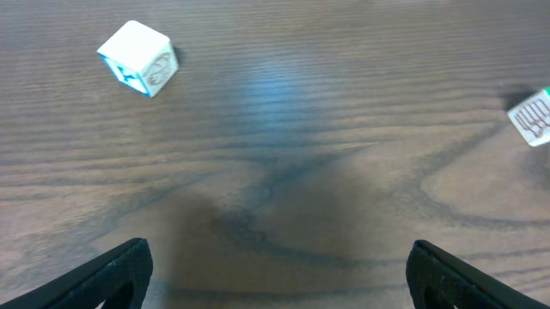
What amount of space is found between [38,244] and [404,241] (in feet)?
0.675

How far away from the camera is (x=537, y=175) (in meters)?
0.189

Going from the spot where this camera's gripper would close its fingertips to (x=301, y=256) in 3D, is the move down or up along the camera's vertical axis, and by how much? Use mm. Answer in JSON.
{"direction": "down", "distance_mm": 24}

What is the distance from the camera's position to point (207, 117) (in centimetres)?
18.6

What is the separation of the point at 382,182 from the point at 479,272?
0.364 ft

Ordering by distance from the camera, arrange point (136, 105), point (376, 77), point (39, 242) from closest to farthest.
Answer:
point (39, 242), point (136, 105), point (376, 77)

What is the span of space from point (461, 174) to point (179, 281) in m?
0.187

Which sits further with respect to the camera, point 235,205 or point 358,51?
point 358,51

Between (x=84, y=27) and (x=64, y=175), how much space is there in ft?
0.387

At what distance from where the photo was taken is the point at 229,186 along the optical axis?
0.170 m

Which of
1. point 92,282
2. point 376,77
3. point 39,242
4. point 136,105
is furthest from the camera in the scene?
point 376,77

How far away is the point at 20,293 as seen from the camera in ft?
0.461

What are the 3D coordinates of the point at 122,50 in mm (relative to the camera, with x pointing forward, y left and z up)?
(165, 92, 62)

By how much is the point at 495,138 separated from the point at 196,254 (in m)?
0.216

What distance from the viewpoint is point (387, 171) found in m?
0.182

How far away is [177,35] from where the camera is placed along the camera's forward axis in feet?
0.692

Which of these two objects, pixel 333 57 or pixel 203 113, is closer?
pixel 203 113

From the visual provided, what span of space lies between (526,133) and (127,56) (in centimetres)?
27.2

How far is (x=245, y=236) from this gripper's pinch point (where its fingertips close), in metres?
0.068

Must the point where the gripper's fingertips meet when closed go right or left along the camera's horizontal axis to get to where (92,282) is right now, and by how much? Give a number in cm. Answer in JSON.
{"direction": "left", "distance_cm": 4.4}

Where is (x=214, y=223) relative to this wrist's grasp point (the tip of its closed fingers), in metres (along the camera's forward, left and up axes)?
(0.066, 0.035, -0.006)

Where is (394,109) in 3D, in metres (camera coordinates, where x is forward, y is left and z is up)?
(0.201, -0.085, 0.033)

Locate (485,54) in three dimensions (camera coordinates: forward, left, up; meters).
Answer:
(0.228, -0.172, 0.083)

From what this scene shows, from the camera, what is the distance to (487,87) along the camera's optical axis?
0.706 ft

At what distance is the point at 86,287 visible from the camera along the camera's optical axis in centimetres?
6.5

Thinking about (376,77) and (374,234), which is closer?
(374,234)

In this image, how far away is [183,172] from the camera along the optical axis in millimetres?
171
